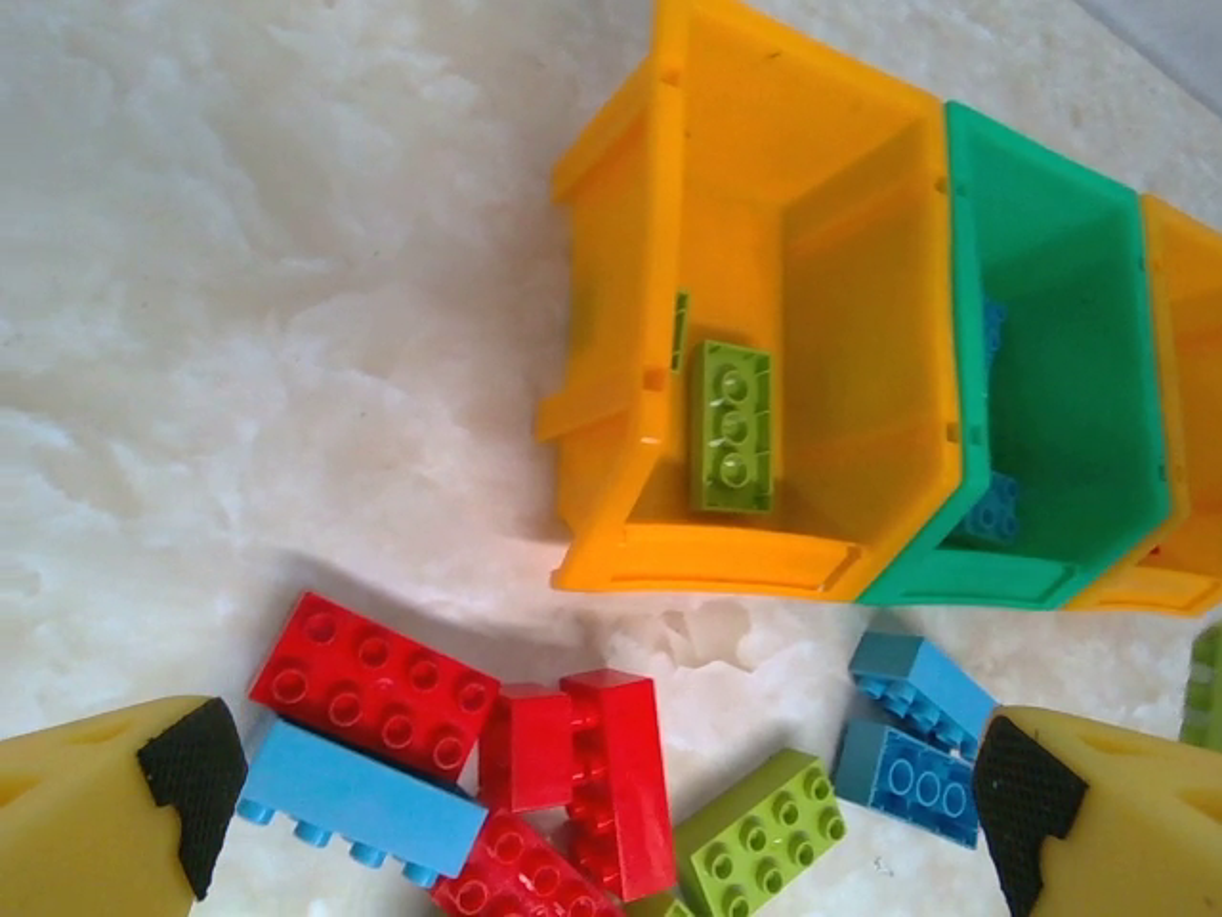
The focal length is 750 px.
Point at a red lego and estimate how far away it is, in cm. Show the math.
Location: (340, 677)
Edge pixels: (276, 644), (476, 738)
Apparent span = sqrt((476 - 276)^2 + (738 - 644)^2) = 221 px
True span: about 6.3 cm
Depth = focal length * true span / apparent span = 750 * 6.3 / 221 = 21.4 cm
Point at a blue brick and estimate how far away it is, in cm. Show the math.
Location: (888, 772)
Edge pixels: (899, 818), (927, 745)
Apparent span = sqrt((927 - 899)^2 + (818 - 745)^2) = 78 px
True span: about 3.1 cm
Depth = focal length * true span / apparent span = 750 * 3.1 / 78 = 29.8 cm
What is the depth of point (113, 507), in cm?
20.4
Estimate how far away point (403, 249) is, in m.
0.251
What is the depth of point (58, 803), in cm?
6.5
